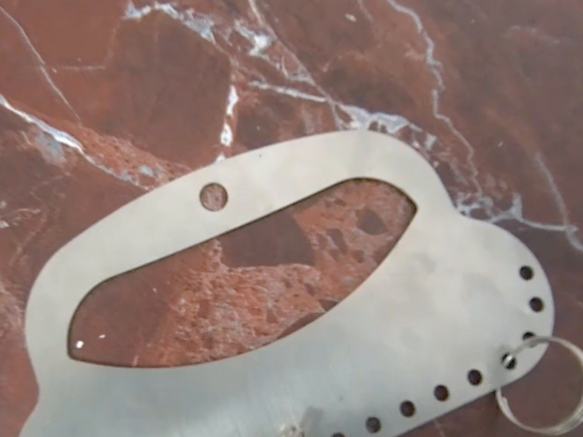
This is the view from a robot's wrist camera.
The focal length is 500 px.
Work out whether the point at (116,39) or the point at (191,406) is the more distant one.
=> the point at (116,39)
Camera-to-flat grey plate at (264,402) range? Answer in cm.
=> 13.0 cm
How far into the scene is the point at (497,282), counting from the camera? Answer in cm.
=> 15.4 cm
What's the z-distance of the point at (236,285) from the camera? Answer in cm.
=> 14.0 cm
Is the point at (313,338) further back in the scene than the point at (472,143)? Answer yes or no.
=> no
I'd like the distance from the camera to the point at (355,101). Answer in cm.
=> 16.5 cm
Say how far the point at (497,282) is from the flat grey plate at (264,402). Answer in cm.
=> 7.3 cm
